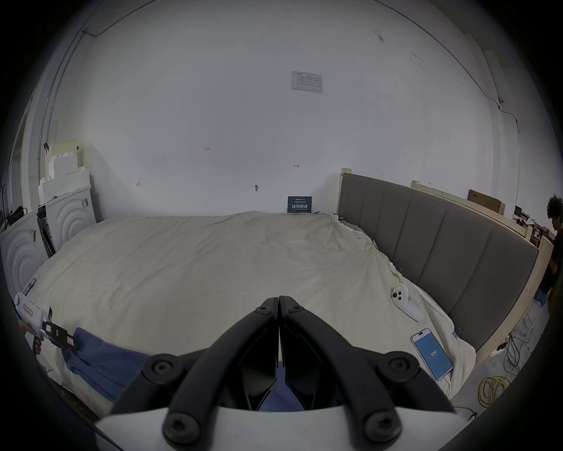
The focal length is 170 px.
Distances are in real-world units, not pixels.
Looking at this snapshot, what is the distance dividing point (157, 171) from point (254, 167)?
0.749 meters

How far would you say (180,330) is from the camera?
302 millimetres

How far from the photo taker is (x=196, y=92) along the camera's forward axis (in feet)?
2.660

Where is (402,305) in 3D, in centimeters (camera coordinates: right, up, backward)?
(34.1, -22.5, -35.4)

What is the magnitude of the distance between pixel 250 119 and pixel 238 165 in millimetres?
330

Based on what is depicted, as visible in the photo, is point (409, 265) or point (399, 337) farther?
point (409, 265)

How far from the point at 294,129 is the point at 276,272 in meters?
0.929

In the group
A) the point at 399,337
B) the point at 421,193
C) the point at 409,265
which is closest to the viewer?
the point at 399,337

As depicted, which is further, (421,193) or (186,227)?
(186,227)

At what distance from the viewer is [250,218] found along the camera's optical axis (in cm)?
102.1

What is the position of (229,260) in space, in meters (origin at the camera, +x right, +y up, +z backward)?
(-0.192, -0.128, -0.590)

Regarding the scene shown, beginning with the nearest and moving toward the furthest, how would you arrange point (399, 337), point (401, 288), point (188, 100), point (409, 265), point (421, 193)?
point (399, 337) → point (401, 288) → point (421, 193) → point (409, 265) → point (188, 100)

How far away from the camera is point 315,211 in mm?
1234

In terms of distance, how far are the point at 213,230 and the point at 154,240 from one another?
12.99 inches

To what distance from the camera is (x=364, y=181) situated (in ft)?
2.610

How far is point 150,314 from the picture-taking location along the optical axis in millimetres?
318

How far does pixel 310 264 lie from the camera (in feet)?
1.895

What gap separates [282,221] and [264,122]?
0.666 m

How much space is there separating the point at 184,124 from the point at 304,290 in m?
1.239

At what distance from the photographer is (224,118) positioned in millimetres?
920

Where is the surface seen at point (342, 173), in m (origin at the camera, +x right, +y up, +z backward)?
(0.422, 0.360, -1.069)

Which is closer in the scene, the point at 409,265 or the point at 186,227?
the point at 409,265

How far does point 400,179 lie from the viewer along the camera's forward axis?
1.206m
